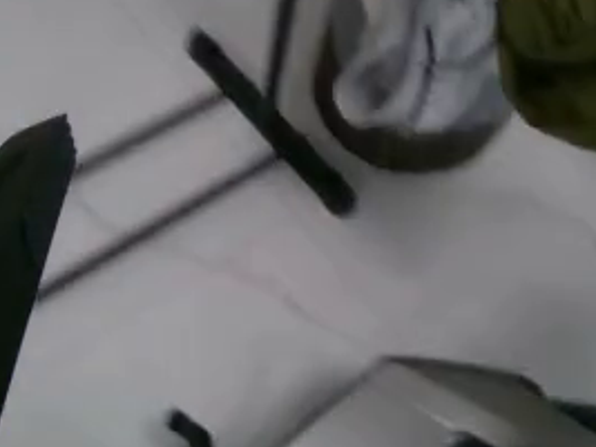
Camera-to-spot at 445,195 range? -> 112.4 centimeters
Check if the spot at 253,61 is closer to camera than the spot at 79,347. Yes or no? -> No
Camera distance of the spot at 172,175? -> 107.4 centimeters
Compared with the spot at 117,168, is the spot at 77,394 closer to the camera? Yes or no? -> Yes
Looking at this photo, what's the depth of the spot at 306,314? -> 100.3 centimeters
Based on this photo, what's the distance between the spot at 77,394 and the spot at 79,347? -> 6.0 centimeters
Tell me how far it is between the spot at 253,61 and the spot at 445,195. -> 39.2 centimeters
